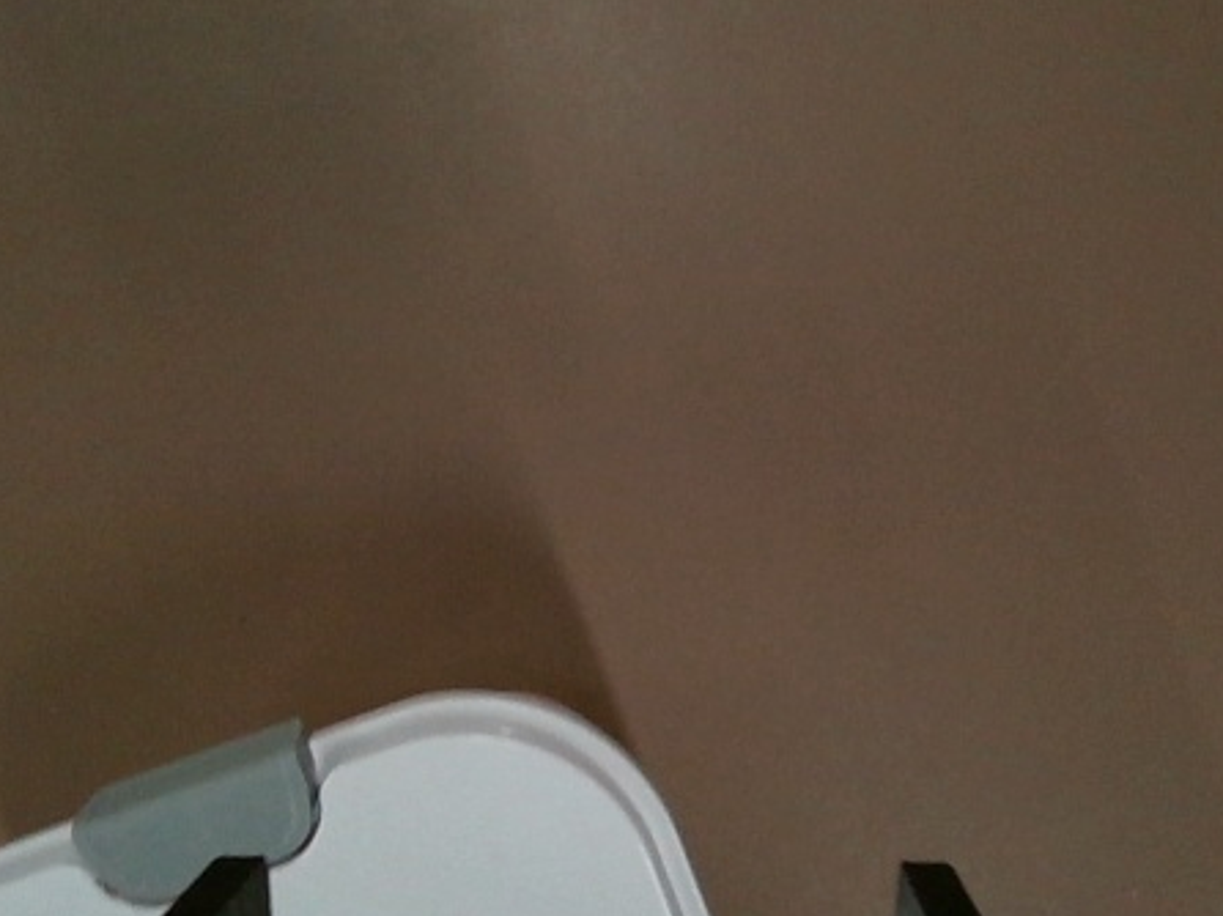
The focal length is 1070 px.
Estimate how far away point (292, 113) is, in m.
0.43
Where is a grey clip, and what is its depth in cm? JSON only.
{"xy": [242, 799], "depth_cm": 27.8}
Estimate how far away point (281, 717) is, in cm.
43.4
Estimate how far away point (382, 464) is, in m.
0.43
